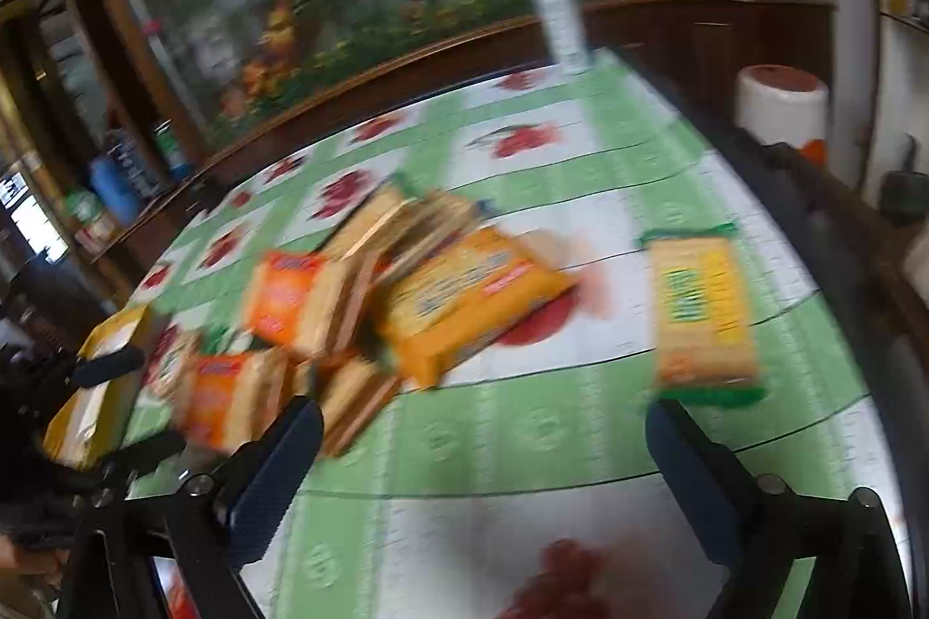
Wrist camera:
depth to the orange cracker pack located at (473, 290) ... 21.1 cm.
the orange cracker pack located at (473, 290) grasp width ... 9.1 cm.
